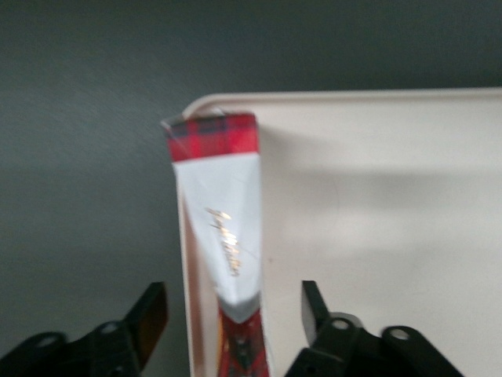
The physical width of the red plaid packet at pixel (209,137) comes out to 2.0 cm.
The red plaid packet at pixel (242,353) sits 16.0 cm from the camera.
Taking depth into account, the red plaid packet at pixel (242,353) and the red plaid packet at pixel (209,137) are 11.4 cm apart.
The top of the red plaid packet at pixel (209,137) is 8.2 cm above the table.
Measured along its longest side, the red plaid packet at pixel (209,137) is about 4.6 cm.
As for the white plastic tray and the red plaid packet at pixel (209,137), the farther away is the white plastic tray.
